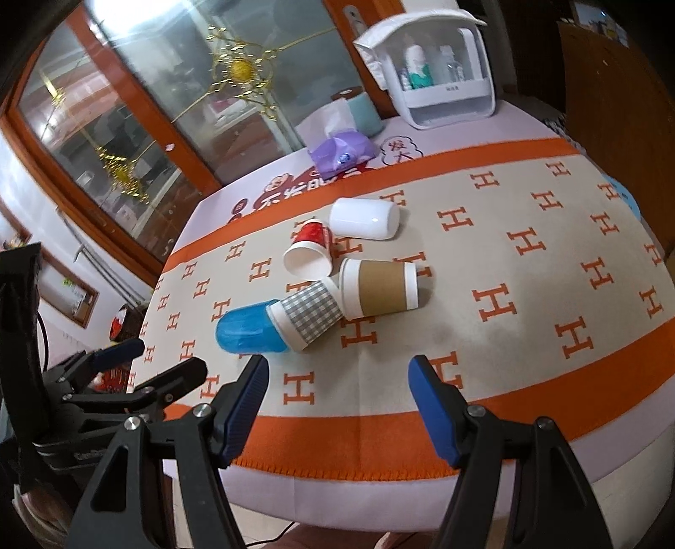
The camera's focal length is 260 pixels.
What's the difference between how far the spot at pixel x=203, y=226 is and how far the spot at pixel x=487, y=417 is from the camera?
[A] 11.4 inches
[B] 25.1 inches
B
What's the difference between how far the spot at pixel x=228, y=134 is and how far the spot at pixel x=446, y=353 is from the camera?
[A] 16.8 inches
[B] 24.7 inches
A
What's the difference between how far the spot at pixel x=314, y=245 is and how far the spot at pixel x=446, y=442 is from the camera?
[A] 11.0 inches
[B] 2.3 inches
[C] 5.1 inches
A
